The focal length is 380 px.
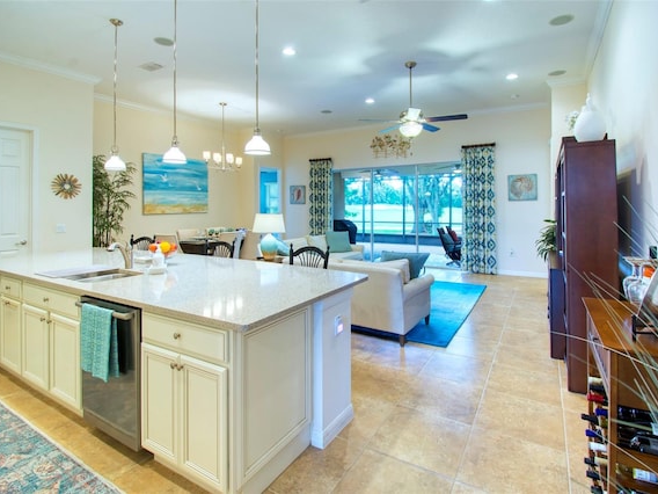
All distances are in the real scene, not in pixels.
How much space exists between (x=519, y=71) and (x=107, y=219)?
695 centimetres

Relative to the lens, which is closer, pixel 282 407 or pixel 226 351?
pixel 226 351

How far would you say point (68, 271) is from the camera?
2914 millimetres

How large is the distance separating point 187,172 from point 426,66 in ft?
17.8

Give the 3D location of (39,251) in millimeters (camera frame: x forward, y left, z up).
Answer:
(5359, 3976, -56)

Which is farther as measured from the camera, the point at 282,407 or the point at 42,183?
the point at 42,183

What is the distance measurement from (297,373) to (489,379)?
187cm

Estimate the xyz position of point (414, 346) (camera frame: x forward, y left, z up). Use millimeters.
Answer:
(3925, -898, -1042)

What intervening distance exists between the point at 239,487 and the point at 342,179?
28.2 feet

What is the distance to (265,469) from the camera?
1936 mm

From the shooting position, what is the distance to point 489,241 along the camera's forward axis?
766cm

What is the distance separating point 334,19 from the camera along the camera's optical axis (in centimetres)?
397

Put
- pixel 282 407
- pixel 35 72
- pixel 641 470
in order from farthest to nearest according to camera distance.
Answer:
pixel 35 72 > pixel 282 407 > pixel 641 470

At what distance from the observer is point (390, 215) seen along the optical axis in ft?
30.4

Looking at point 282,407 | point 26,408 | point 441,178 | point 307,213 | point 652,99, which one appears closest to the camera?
point 282,407

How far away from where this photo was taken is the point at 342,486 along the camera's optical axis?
1933mm

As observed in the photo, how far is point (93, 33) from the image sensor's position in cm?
441

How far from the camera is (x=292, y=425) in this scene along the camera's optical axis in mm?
2084

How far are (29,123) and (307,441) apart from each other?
5.60 metres

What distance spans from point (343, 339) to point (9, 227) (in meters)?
5.20

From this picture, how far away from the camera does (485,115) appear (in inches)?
302

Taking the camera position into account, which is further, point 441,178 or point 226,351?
point 441,178

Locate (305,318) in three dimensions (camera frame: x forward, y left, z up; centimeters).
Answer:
(216, 13, -41)
